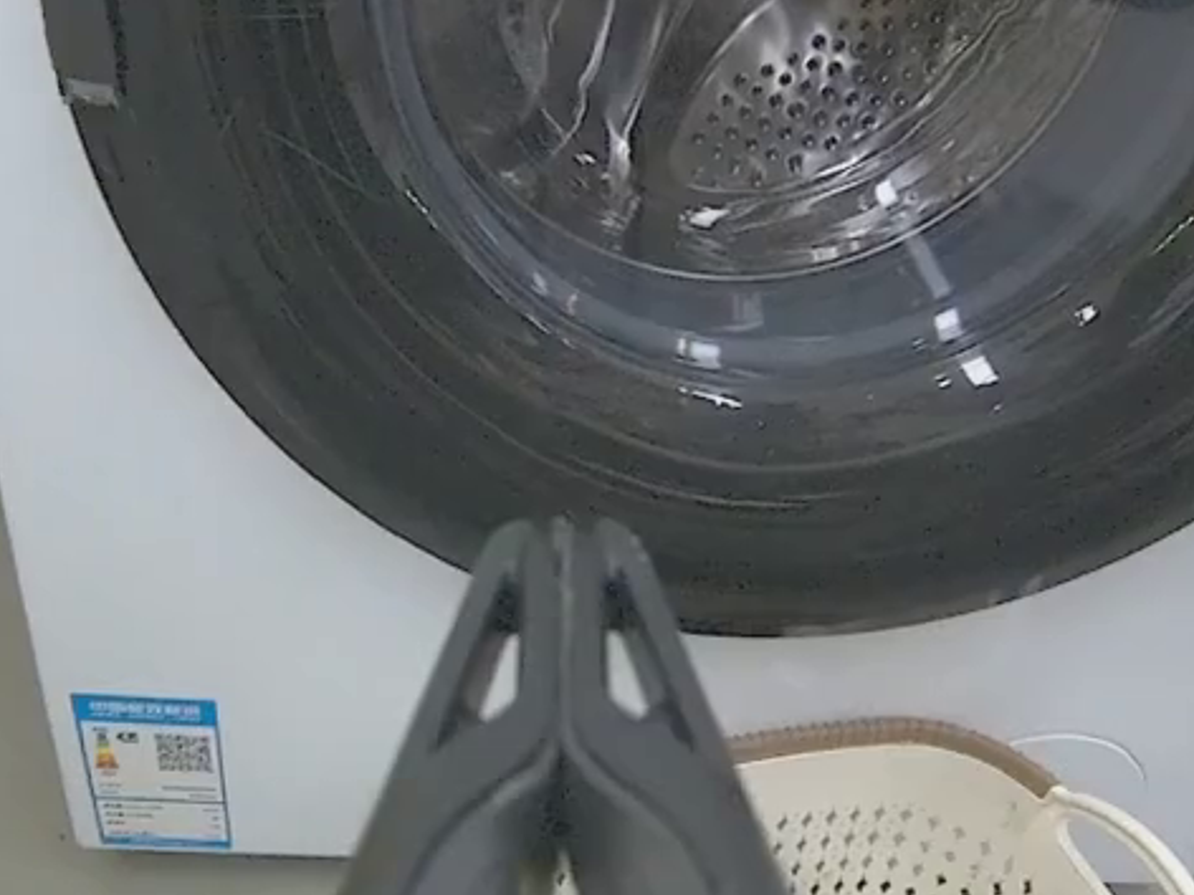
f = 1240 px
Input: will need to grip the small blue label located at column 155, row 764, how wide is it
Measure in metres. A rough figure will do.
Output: roughly 0.07m
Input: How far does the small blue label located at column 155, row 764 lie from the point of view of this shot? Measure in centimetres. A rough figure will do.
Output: Maybe 61cm.
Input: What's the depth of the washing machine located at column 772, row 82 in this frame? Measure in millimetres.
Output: Maybe 479mm.
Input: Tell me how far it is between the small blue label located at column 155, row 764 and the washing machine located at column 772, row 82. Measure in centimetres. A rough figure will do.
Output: Straight line: 43cm.
